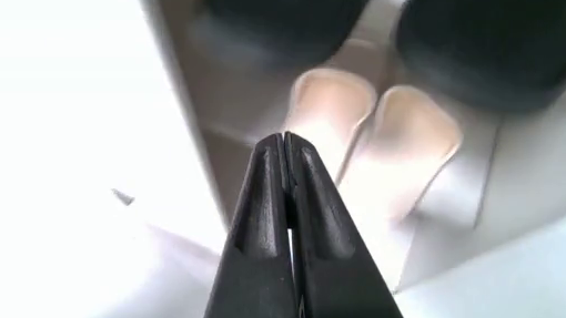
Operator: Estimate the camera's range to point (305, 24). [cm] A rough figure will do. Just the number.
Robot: 21
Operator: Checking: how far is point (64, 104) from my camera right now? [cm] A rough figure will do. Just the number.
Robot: 36
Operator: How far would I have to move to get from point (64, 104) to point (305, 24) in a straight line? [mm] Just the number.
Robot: 276
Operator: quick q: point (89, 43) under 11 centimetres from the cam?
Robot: Nope
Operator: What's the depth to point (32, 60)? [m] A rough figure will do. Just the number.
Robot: 0.30
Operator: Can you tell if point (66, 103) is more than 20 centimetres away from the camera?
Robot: Yep
